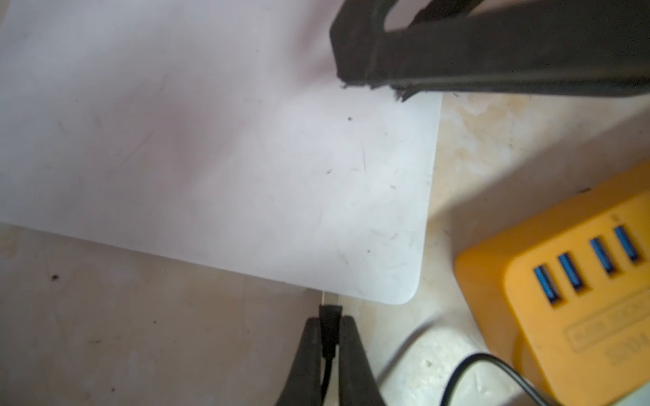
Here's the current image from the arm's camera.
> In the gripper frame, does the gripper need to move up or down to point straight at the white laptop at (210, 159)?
up
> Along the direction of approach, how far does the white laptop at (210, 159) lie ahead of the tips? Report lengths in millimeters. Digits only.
30
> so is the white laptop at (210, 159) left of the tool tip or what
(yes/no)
Yes
